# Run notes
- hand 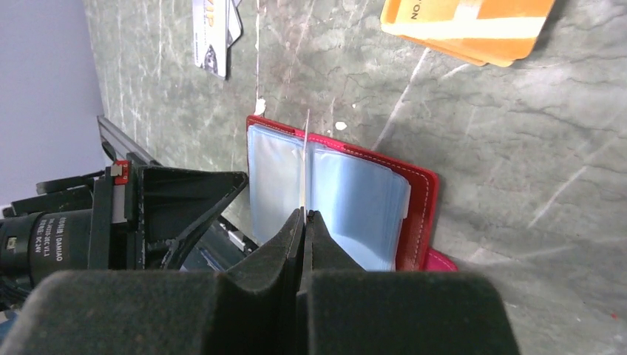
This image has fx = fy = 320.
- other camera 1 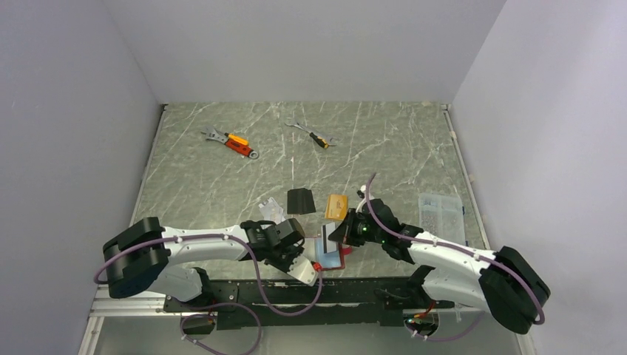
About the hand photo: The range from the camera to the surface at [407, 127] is 15.7 cm.
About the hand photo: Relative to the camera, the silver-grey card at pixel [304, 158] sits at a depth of 20.7 cm.
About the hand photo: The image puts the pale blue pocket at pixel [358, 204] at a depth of 18.3 cm.
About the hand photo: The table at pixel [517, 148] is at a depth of 12.5 cm.
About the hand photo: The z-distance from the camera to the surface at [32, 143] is 58.1 cm.
